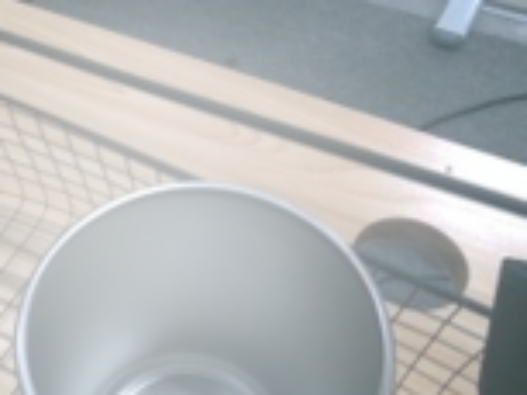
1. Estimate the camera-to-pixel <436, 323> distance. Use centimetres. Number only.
26.9
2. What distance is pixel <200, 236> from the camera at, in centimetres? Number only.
17.4
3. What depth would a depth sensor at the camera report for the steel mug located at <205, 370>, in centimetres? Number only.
19.6
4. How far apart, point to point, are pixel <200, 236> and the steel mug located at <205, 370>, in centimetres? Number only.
5.0
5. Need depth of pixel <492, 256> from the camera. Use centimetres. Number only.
29.5
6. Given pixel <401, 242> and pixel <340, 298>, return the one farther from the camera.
pixel <401, 242>
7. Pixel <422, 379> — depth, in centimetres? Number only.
25.1
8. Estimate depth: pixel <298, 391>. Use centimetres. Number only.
18.0
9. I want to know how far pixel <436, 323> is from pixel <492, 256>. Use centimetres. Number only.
4.7
